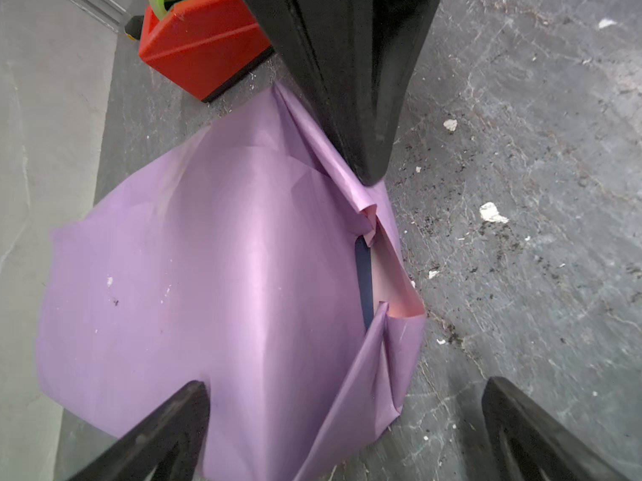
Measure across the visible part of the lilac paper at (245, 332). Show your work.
Physical size ≈ 17.3 cm
Edges: (133, 174), (338, 463)
Size in the image = √((338 − 133)² + (463 − 174)²) = 354 px
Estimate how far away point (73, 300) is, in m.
0.175
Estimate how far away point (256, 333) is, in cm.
8.5
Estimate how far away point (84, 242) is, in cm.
18.1
